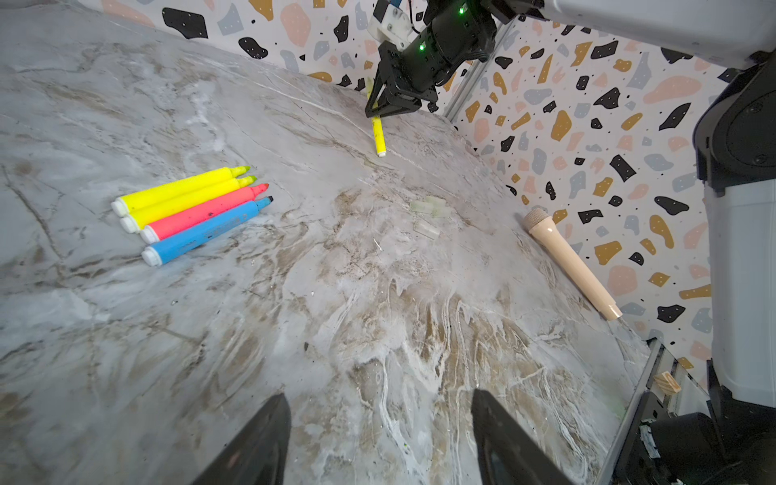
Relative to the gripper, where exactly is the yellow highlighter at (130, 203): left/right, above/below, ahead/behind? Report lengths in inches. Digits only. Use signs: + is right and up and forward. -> (-7.6, 1.0, 5.8)
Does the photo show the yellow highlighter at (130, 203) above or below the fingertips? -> above
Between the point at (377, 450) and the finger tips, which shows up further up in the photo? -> the finger tips
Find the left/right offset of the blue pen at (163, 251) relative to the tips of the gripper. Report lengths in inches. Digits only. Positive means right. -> -6.4
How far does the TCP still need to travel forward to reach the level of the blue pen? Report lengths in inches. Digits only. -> 4.8
